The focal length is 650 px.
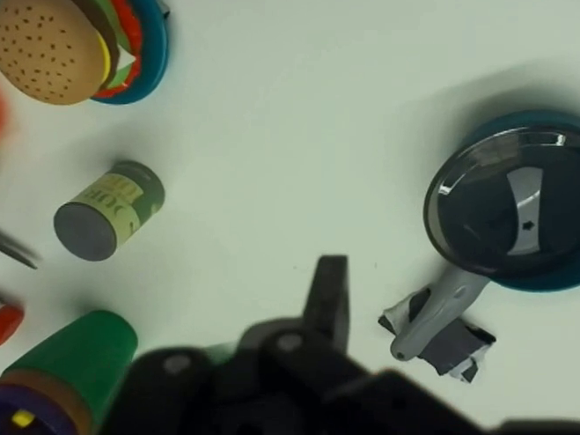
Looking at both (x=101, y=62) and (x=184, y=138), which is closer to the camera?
(x=101, y=62)

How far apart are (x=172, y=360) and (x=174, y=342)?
0.460 m

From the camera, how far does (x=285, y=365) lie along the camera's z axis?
0.111 m

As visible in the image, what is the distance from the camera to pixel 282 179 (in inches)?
17.15

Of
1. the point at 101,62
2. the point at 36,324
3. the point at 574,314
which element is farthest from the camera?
the point at 36,324

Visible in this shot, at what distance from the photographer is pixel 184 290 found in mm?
521

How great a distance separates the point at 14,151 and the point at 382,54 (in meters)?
0.287

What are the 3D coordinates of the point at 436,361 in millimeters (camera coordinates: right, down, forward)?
(105, 104, 457)

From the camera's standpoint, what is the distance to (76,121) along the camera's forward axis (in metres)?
0.468

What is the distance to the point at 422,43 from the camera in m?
0.354

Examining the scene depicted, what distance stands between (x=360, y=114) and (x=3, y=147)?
0.270 m

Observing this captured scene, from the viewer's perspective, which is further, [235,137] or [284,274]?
[284,274]

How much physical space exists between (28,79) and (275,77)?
0.135 metres

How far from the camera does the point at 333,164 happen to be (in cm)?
41.6

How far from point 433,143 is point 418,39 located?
2.55 inches

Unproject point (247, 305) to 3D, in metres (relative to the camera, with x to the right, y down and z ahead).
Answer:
(-0.031, 0.067, 0.508)

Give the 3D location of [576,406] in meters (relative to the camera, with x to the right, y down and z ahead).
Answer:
(0.210, 0.140, 0.455)

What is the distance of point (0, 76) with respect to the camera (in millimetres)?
471

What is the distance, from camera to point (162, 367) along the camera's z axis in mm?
111

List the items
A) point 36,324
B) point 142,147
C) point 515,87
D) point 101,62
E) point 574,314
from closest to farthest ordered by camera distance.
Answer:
point 515,87, point 101,62, point 574,314, point 142,147, point 36,324

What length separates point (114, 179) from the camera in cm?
44.8

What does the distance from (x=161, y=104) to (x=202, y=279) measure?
0.142 m

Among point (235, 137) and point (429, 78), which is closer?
point (429, 78)
